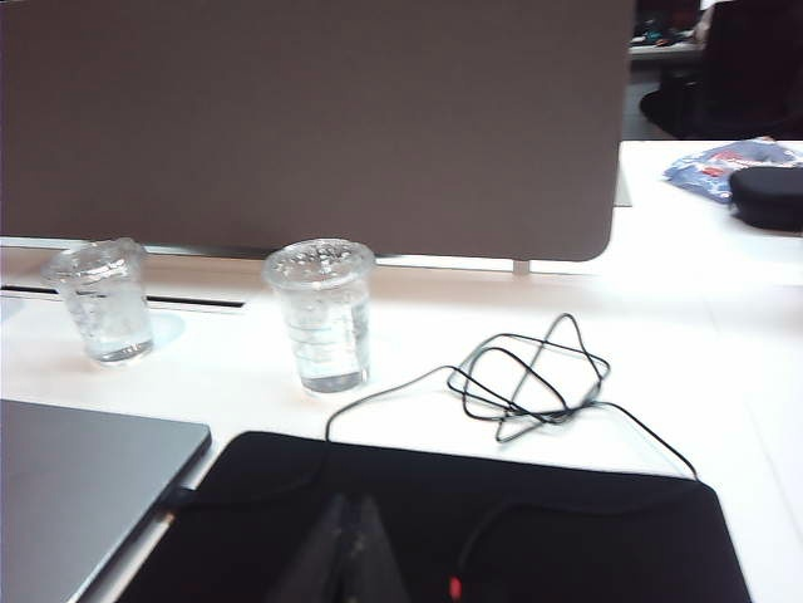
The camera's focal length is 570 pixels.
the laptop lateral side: Left.
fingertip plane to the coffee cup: 325 millimeters.
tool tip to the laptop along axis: 209 millimeters.
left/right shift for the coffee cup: 67 millimeters left.
